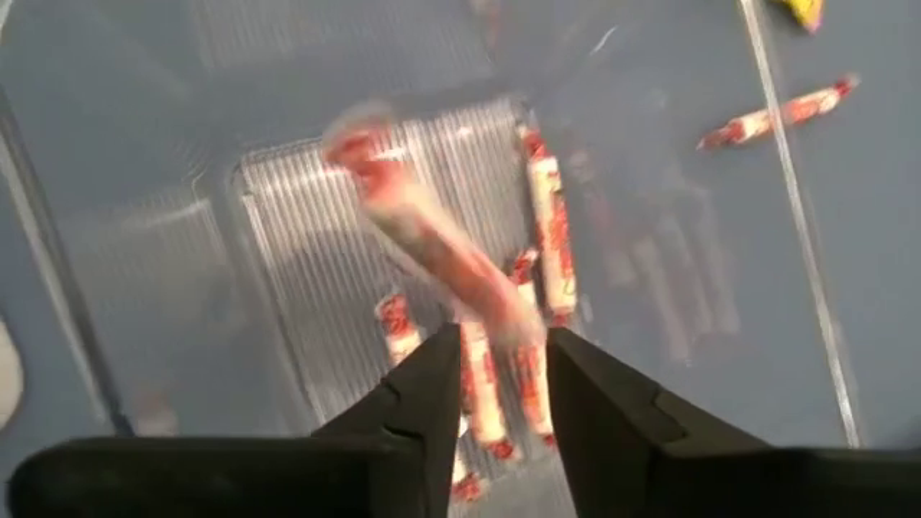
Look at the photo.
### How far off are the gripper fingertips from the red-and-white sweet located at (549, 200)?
9.9 centimetres

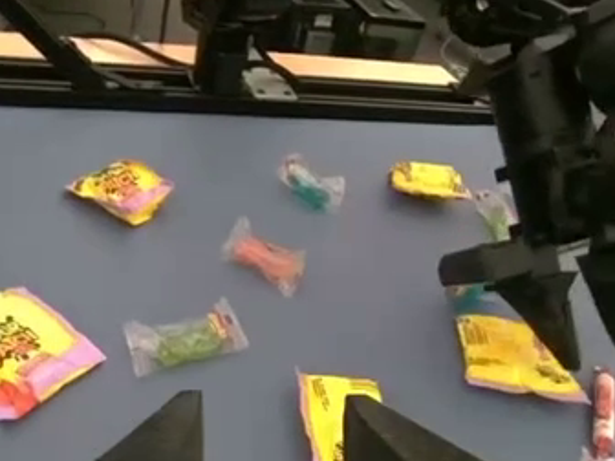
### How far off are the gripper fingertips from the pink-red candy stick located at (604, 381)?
40.7 centimetres

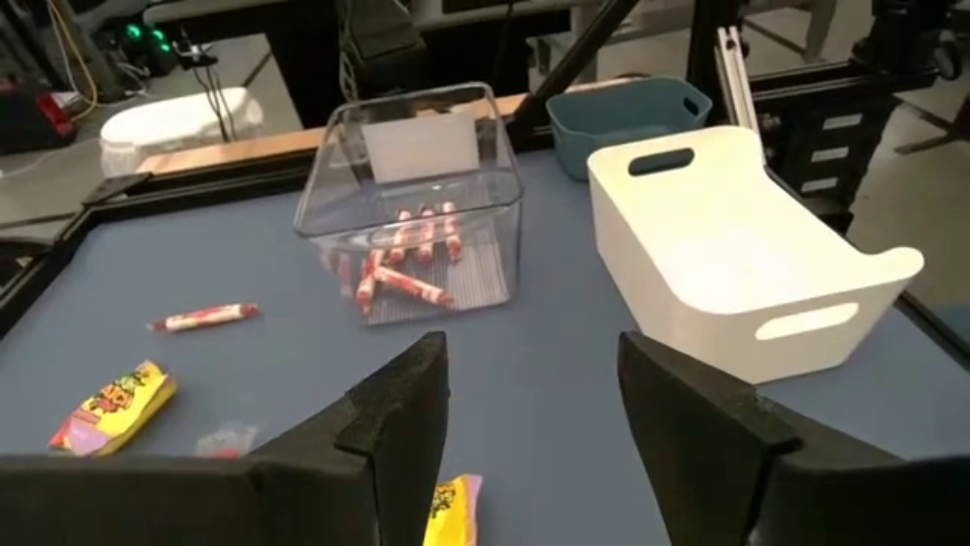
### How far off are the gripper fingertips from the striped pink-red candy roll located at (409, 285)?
25.8 centimetres

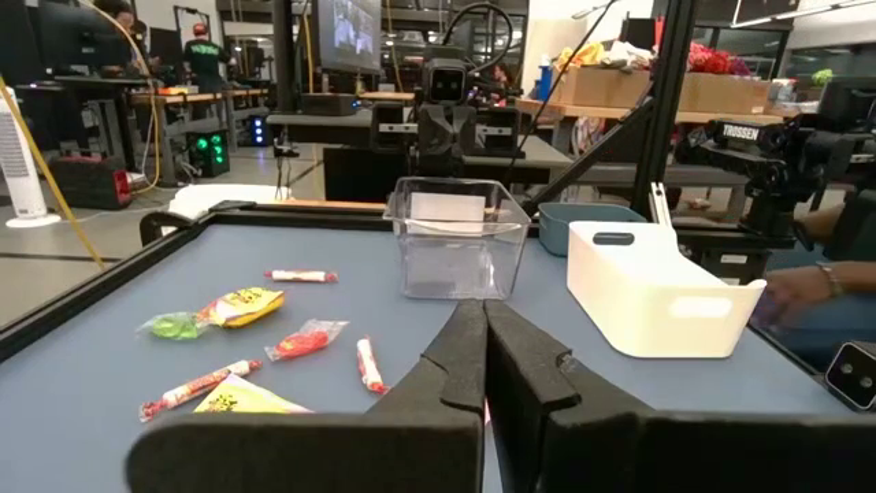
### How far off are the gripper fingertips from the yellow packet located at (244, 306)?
40.3 centimetres

